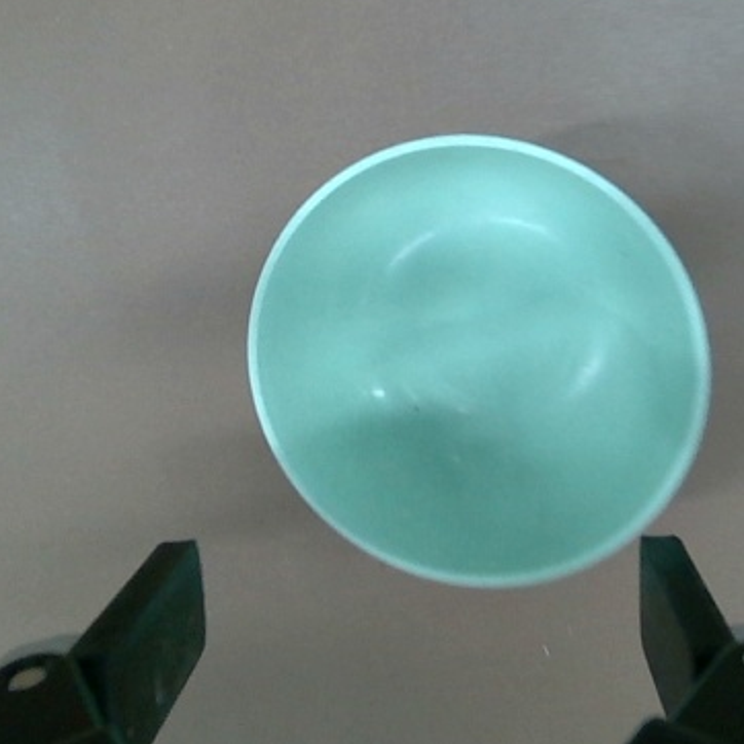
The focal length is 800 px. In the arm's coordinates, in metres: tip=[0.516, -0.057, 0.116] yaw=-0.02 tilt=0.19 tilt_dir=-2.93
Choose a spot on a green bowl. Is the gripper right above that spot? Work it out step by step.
Green bowl: at (479, 358)
Spot straight below the gripper: (503, 385)
Gap right in the image ≈ -0.008 m
Gap up in the image ≈ 0.010 m
Image right, in the arm's axes = (cos(yaw), sin(yaw)) = (cos(-0.02), sin(-0.02)) = (1.000, -0.020)
Image up, in the arm's axes = (-sin(yaw), cos(yaw)) = (0.020, 1.000)
Move = gap right · image right + gap up · image up = -0.008 · (1.000, -0.020) + 0.010 · (0.020, 1.000) = (-0.008, 0.010) m
New position = tip + move = (0.516, -0.057) + (-0.008, 0.010) = (0.508, -0.047) m
Distance to move = √((-0.008)² + 0.010²) = 0.013 m
Lined up (within 0.02 m)? 0.013 < 0.02, so yes
